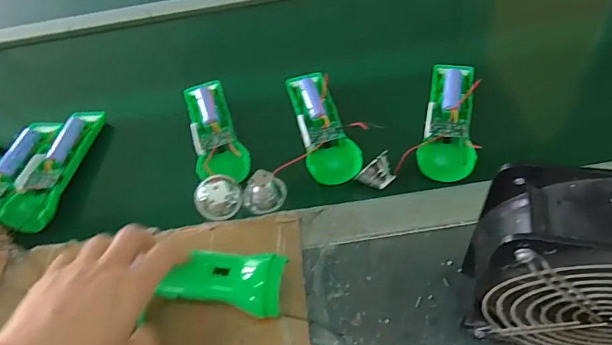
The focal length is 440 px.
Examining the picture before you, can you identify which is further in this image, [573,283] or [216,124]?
[216,124]

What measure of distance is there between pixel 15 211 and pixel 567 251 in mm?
466

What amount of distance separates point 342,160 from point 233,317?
18.0 centimetres

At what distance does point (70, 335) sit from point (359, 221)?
24.2 cm

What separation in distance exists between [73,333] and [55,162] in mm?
268

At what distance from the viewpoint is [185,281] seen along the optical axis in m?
0.344

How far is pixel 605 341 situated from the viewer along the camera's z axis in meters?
0.278

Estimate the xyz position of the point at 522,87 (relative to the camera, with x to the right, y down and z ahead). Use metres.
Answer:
(0.534, -0.209, 1.081)

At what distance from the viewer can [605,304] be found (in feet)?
0.800

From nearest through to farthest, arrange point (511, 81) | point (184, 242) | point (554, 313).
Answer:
point (554, 313) → point (184, 242) → point (511, 81)

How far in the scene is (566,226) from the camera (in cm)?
22.6

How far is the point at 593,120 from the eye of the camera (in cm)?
78.8

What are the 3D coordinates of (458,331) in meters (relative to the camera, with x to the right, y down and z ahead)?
(0.117, 0.122, 0.335)

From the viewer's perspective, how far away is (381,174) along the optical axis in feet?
1.319

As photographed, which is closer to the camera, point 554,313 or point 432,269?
point 554,313

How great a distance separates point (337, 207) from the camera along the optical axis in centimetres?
40.9

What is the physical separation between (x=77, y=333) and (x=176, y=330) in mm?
117

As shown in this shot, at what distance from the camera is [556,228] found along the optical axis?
0.230 metres

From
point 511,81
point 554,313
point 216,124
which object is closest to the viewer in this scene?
point 554,313

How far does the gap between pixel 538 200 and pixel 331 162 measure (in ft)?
0.733

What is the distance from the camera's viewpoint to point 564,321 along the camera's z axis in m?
0.272

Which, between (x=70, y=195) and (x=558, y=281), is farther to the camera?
(x=70, y=195)

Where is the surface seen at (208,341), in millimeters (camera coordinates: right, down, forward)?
(-77, 134, 345)
